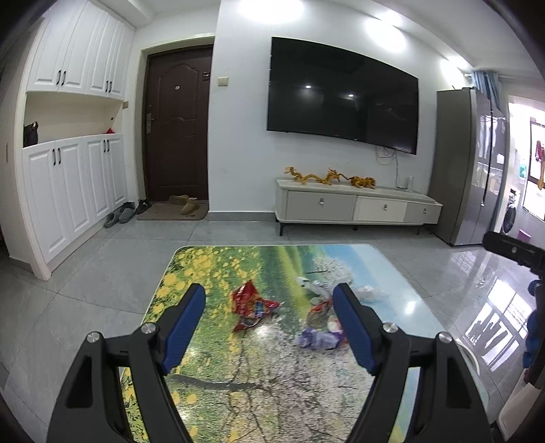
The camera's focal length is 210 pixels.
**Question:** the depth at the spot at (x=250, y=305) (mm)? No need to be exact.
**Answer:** ~330 millimeters

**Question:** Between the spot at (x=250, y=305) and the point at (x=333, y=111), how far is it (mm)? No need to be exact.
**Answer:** ~1724 millimeters

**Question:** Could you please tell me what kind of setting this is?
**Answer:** A room inside a home

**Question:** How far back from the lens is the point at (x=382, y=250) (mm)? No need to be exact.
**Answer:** ~1528 millimeters

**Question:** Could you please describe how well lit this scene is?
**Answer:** The scene is brightly lit, with glare from the lights on the upper wall.

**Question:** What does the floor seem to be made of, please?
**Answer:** The floor seems to be made of glossy grey tiles.

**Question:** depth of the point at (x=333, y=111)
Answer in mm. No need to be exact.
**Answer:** ~1508 millimeters

